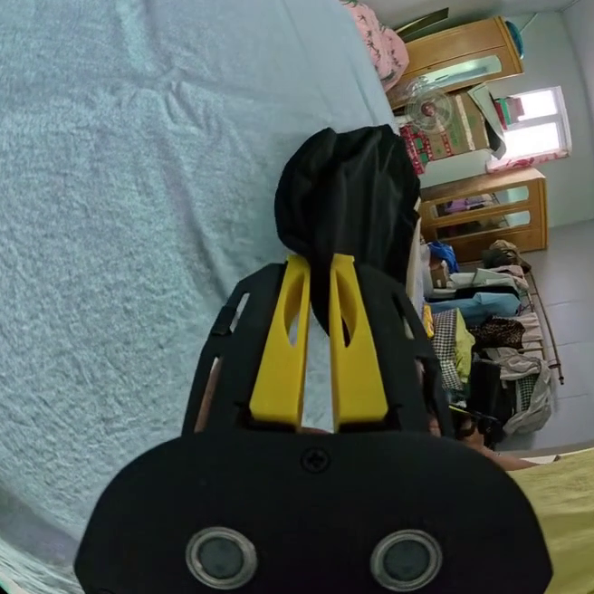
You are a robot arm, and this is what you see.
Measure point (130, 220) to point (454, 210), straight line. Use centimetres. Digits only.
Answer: 371.3
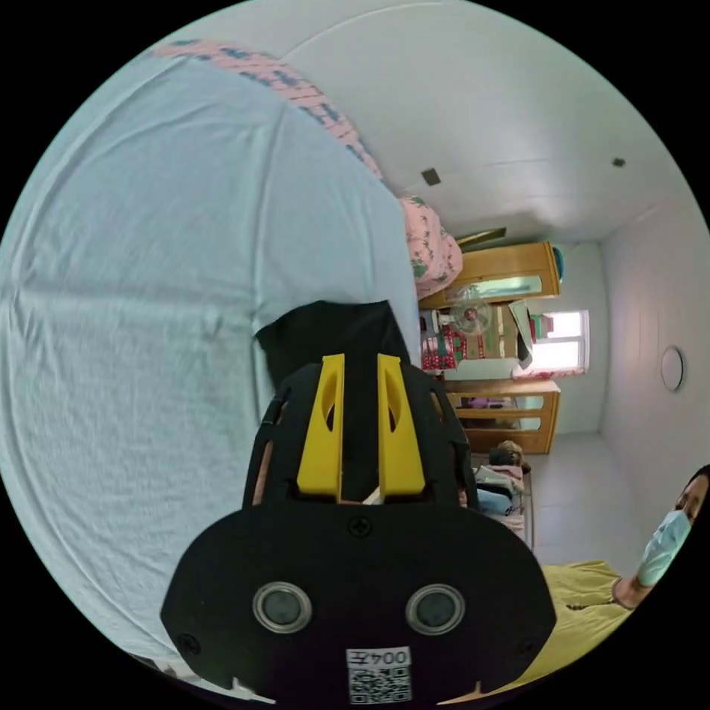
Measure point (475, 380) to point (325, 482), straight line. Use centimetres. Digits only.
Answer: 358.5
